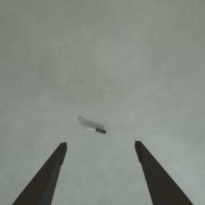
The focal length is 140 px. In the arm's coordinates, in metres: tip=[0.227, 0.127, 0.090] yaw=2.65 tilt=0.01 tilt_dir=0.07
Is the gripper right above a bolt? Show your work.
Bolt: pixel (94, 129)
Spot straight below the gripper: (100, 100)
Gap right in the picture ~ -0.013 m
Gap up in the picture ~ -0.054 m
Picture right, in the arm's axes = (cos(yaw), sin(yaw)) = (cos(2.65), sin(2.65)) = (-0.882, 0.472)
Picture up, in the arm's axes = (-sin(yaw), cos(yaw)) = (-0.472, -0.882)
Move = gap right * picture right + gap up * picture up = -0.013 * (-0.882, 0.472) + (-0.054) * (-0.472, -0.882) = (0.037, 0.041) m
Target = tip + move = (0.227, 0.127) + (0.037, 0.041) = (0.264, 0.168) m
Length of the move = sqrt(0.037**2 + 0.041**2) = 0.055 m
Lined up (within 0.02 m)? 0.055 >= 0.02, so no
